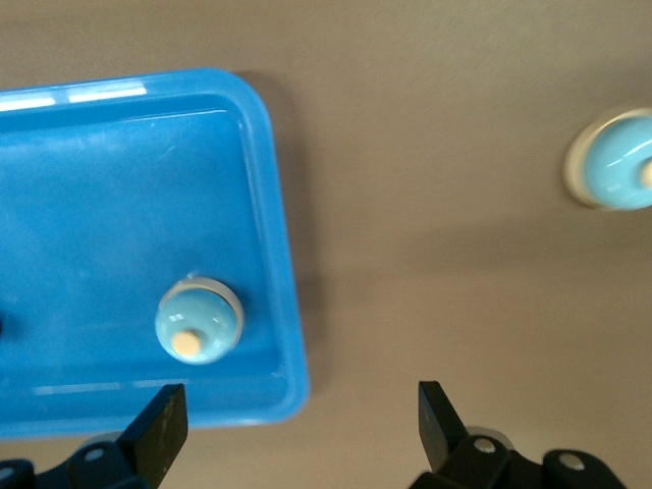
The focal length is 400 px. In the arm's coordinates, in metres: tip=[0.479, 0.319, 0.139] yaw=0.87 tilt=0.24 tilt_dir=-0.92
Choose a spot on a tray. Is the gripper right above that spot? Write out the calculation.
Tray: pixel (139, 180)
Spot straight below the gripper: (322, 260)
Error right in the image ≈ -0.128 m
Error up in the image ≈ 0.062 m
Image right, in the arm's axes = (cos(yaw), sin(yaw)) = (cos(0.87), sin(0.87)) = (0.645, 0.764)
Image up, in the arm's axes = (-sin(yaw), cos(yaw)) = (-0.764, 0.645)
Move = error right × image right + error up × image up = -0.128 × (0.645, 0.764) + 0.062 × (-0.764, 0.645) = (-0.130, -0.058) m
Goal = tip + move = (0.479, 0.319) + (-0.130, -0.058) = (0.349, 0.261) m
Length of the move = √((-0.130)² + (-0.058)²) = 0.142 m
Lined up (within 0.02 m)? 0.142 ≥ 0.02, so no
